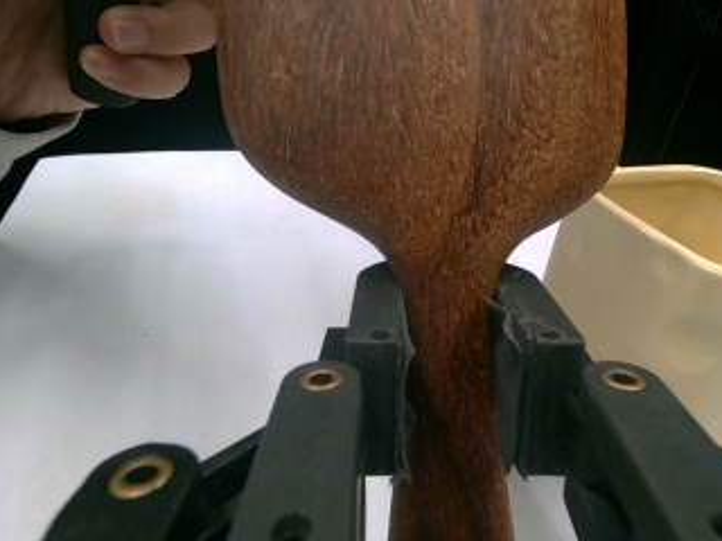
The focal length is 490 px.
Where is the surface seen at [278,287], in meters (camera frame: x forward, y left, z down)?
(0.302, 0.049, 0.010)

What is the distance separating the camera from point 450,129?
0.075 m

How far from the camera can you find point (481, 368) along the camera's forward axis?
0.079 m

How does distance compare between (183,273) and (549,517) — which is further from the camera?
(183,273)

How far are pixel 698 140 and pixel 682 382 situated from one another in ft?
4.723

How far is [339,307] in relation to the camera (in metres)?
0.288

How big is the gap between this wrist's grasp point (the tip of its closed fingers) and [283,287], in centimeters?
20.1

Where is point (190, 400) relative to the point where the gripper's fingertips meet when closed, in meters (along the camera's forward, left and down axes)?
(0.116, 0.094, 0.052)

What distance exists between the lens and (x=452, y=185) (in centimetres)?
7.6

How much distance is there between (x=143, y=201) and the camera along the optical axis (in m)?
0.386

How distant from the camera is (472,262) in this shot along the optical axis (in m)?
0.078

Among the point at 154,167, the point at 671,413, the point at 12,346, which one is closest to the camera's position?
the point at 671,413

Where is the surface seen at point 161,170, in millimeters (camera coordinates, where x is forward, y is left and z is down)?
(432, 169, -86)

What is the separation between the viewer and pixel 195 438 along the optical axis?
8.29 inches

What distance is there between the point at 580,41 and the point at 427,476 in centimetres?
7.4

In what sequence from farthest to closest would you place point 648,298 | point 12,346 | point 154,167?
point 154,167
point 12,346
point 648,298

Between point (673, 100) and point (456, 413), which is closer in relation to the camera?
point (456, 413)

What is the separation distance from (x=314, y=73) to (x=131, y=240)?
11.84 inches

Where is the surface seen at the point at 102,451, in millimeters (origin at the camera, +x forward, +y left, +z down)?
(204, 103, 73)

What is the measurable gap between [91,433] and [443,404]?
187mm

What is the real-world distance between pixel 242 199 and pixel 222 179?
0.141 feet

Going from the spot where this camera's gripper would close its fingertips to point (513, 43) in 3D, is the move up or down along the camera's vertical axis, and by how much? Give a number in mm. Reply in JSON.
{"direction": "up", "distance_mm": 41}

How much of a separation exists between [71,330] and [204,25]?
167mm

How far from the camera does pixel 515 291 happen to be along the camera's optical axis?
82 mm

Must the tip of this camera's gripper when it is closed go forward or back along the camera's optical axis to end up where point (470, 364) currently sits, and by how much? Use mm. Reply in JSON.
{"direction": "back", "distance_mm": 32}

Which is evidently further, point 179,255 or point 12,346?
point 179,255

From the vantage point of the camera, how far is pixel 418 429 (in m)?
0.082
